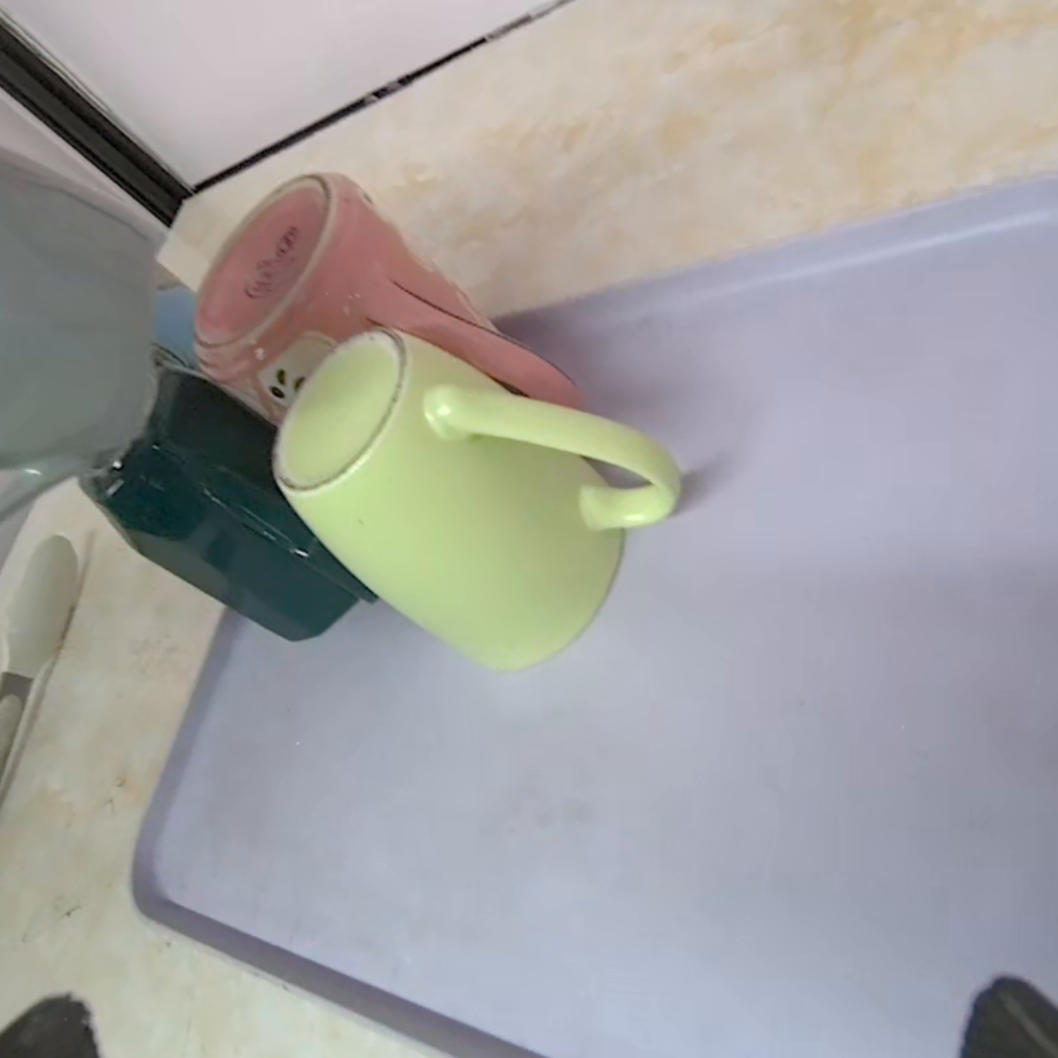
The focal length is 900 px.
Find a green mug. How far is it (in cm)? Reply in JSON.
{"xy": [434, 474], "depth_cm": 26.9}
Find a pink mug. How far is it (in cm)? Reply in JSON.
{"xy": [318, 273], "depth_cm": 30.8}
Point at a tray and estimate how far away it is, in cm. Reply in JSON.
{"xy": [675, 871], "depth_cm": 26.1}
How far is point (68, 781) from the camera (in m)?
0.497
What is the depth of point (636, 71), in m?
0.472
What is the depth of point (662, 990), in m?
0.248
